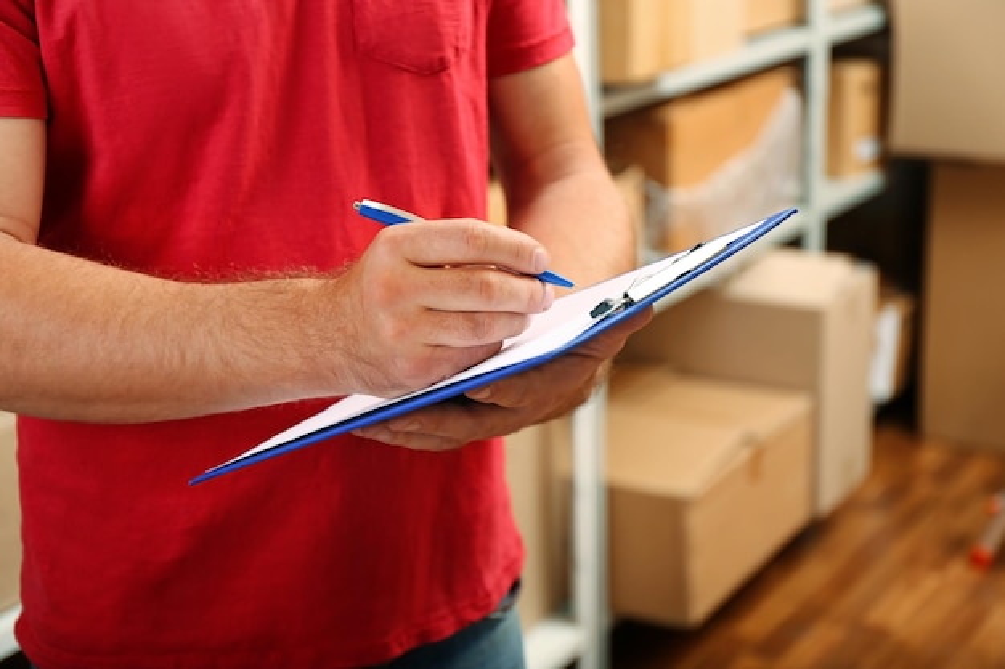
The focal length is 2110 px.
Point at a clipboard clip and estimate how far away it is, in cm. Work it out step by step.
Location: (662, 278)
Endpoints: (591, 316), (731, 239)
Apparent span = sqrt((731 - 591)^2 + (316 - 239)^2) = 160 px
Actual span: about 8.3 cm
Depth = focal length * actual span / apparent span = 2110 * 8.3 / 160 = 109.5 cm
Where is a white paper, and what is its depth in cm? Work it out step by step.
Location: (516, 348)
Endpoints: (212, 469), (756, 223)
Apparent span = sqrt((756 - 212)^2 + (469 - 223)^2) = 597 px
Actual span: about 32.3 cm
Depth = focal length * actual span / apparent span = 2110 * 32.3 / 597 = 114.2 cm
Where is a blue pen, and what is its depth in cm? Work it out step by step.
Location: (406, 217)
Endpoints: (353, 202), (572, 286)
Apparent span = sqrt((572 - 353)^2 + (286 - 202)^2) = 235 px
Actual span: about 12.1 cm
Depth = focal length * actual span / apparent span = 2110 * 12.1 / 235 = 108.6 cm
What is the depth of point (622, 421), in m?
2.696
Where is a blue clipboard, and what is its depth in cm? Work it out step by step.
Location: (522, 348)
Endpoints: (190, 483), (792, 214)
Apparent span = sqrt((792 - 190)^2 + (483 - 214)^2) = 659 px
Actual span: about 34.1 cm
Depth = focal length * actual span / apparent span = 2110 * 34.1 / 659 = 109.2 cm
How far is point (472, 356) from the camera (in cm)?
111.3
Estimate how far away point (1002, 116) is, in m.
3.047
